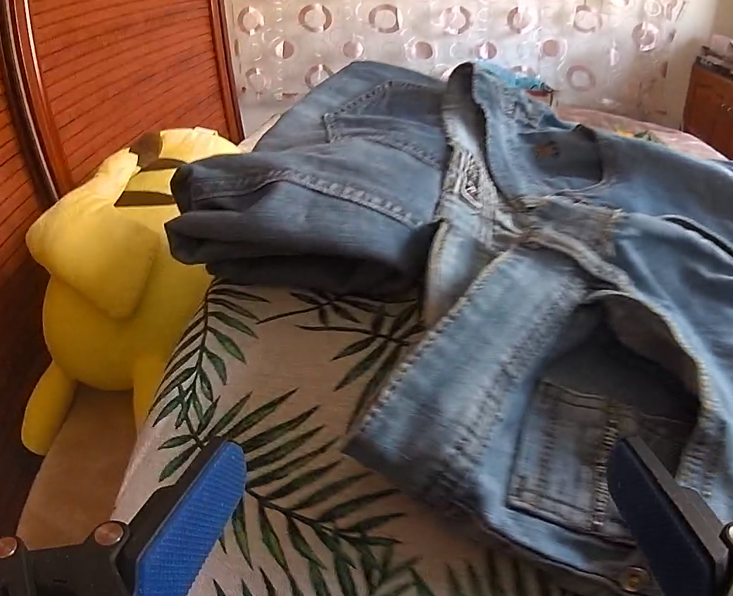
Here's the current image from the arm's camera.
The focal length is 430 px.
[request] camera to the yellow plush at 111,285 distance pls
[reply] roughly 0.364 m
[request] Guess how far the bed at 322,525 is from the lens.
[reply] roughly 0.136 m
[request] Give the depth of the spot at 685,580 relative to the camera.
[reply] roughly 0.052 m
